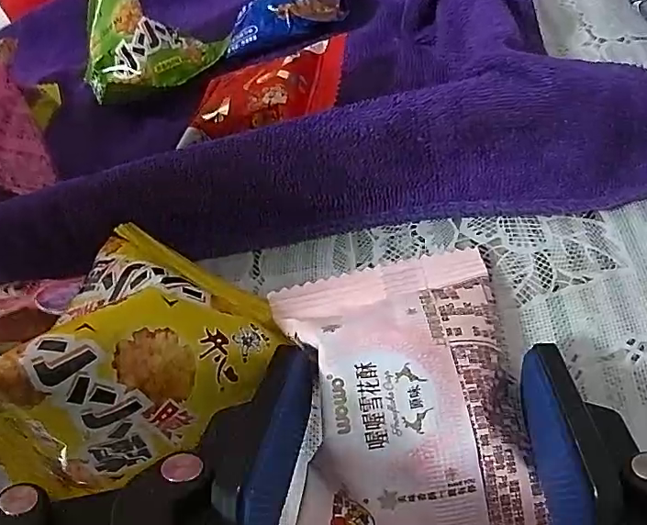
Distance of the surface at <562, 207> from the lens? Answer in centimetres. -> Around 14.0cm.
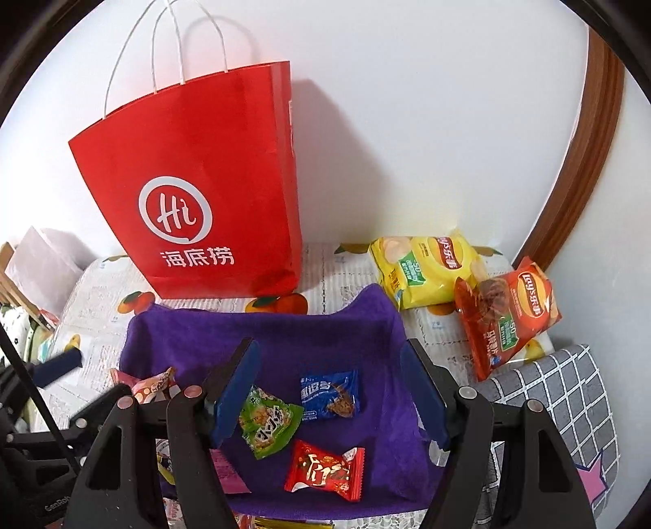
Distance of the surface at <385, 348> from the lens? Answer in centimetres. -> Around 25.5cm.
